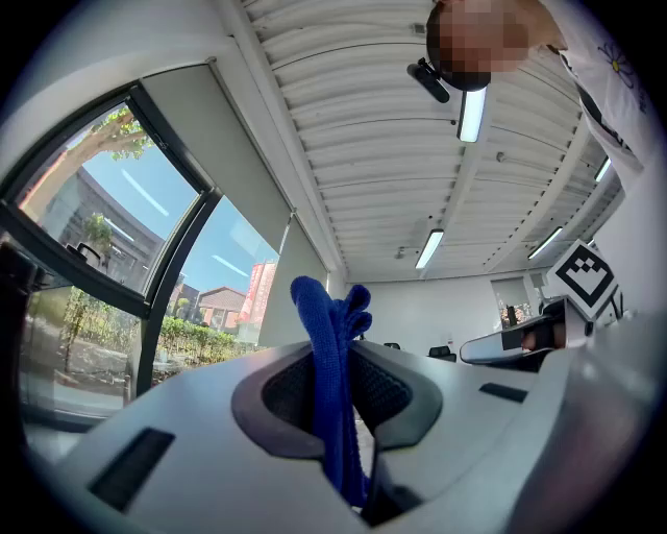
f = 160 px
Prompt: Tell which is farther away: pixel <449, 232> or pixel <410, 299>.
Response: Pixel <410, 299>

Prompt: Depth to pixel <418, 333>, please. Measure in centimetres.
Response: About 330 centimetres

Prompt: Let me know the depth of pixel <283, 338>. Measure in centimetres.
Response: About 171 centimetres

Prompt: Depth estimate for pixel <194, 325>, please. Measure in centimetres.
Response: About 78 centimetres

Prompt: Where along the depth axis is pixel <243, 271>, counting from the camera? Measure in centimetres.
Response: About 120 centimetres

